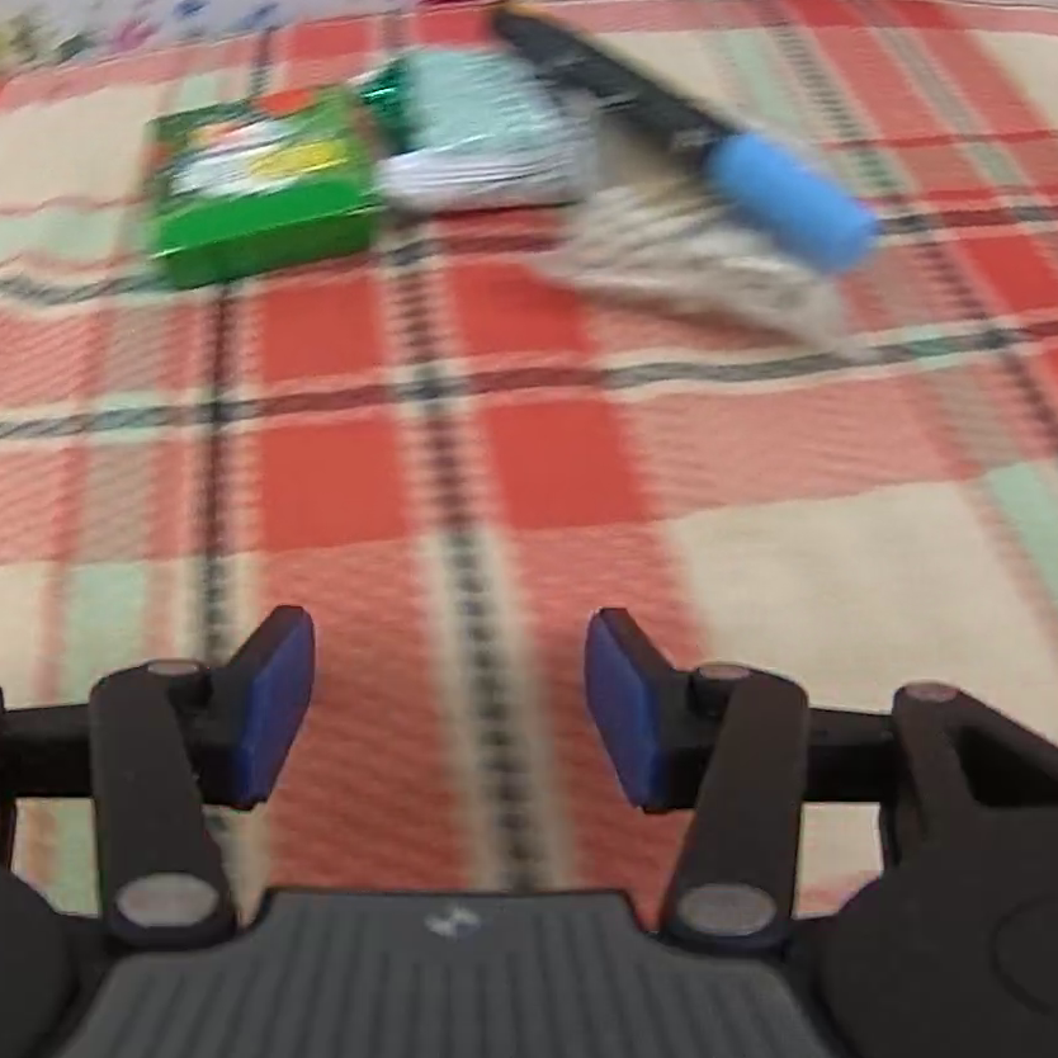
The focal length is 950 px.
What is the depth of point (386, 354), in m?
0.217
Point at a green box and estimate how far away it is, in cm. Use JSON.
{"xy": [265, 185], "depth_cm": 23.4}
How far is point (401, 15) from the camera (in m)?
0.342
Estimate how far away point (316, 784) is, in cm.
14.8
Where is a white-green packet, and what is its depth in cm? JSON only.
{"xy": [487, 132], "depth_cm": 23.4}
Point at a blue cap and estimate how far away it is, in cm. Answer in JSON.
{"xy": [796, 201], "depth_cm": 20.1}
